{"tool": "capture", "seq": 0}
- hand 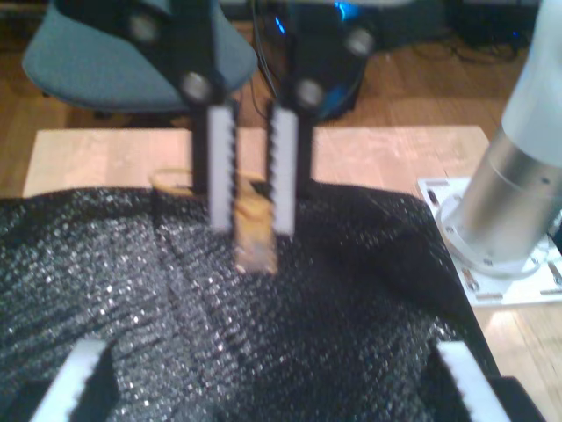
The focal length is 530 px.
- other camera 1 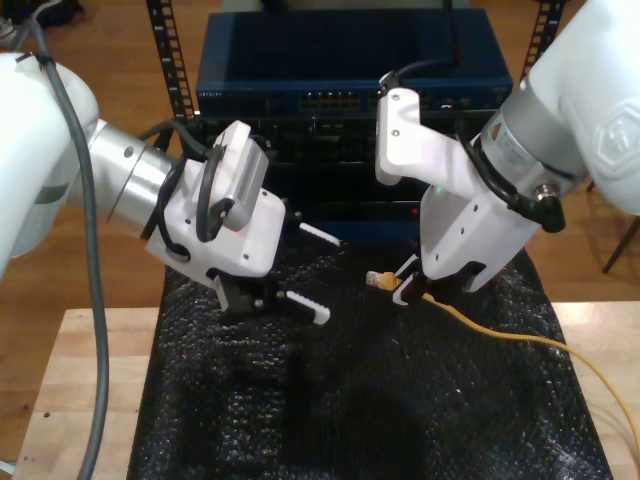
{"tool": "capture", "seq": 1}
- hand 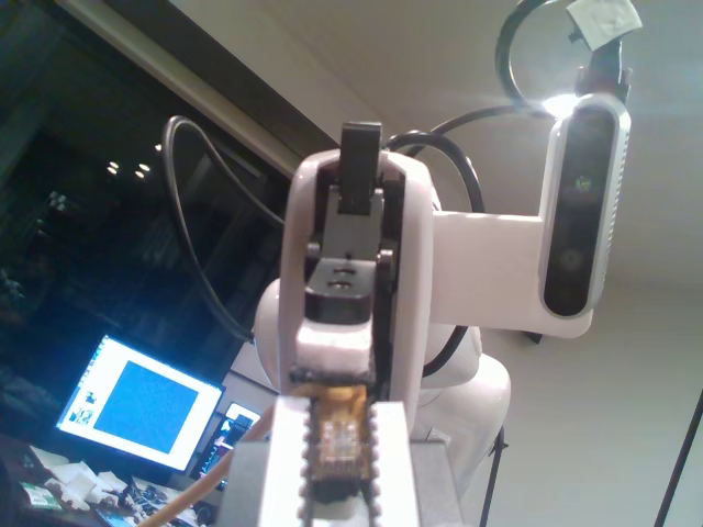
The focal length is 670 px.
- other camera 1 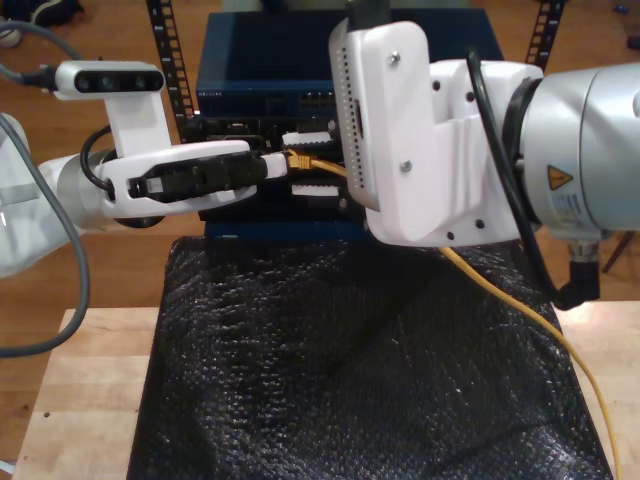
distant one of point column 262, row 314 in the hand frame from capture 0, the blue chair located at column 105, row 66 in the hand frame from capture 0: the blue chair located at column 105, row 66 in the hand frame from capture 0
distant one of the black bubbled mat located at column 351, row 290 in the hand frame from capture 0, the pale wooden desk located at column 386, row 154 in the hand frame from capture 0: the pale wooden desk
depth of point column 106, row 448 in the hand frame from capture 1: 185 centimeters
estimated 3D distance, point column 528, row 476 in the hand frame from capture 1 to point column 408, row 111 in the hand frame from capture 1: 151 centimeters
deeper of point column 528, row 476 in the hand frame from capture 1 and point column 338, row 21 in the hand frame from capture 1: point column 528, row 476 in the hand frame from capture 1
